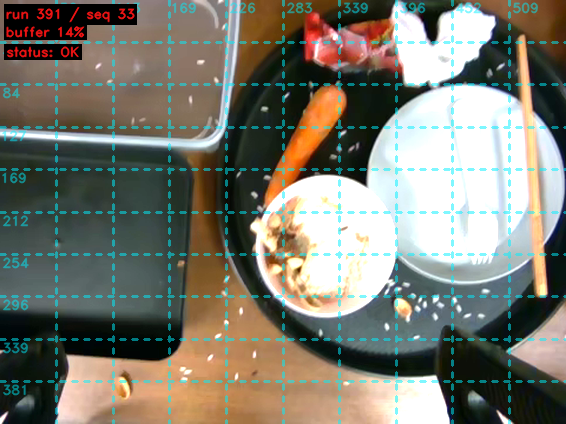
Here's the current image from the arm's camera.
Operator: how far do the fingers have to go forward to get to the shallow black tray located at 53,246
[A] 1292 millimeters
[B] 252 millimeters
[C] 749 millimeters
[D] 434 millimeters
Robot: B
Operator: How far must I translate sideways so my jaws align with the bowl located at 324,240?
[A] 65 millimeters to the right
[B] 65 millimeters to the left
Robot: A
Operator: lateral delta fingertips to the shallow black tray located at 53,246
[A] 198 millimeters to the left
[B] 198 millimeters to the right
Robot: A
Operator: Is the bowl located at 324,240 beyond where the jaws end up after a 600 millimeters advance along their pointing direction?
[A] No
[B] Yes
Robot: A
